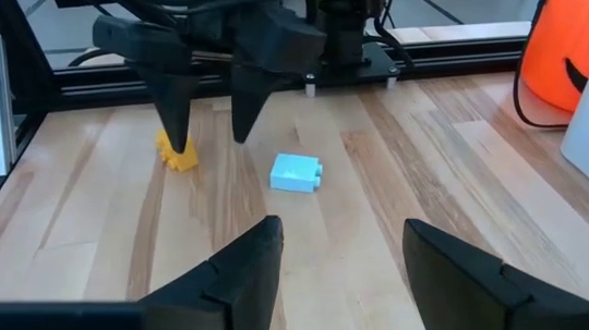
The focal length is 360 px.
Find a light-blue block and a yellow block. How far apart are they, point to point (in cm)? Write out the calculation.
Light-blue block: pixel (296, 170), depth ≈ 31.8 cm
Yellow block: pixel (182, 162), depth ≈ 33.0 cm
Difference across the image ≈ 10.6 cm
Depth difference = 33.0 - 31.8 = 1.2 cm
Total distance = sqrt(difference across the image^2 + depth difference^2) = sqrt(10.6^2 + 1.2^2) = 10.7 cm
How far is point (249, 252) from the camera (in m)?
0.080
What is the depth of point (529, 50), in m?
0.435
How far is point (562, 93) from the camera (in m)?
0.407
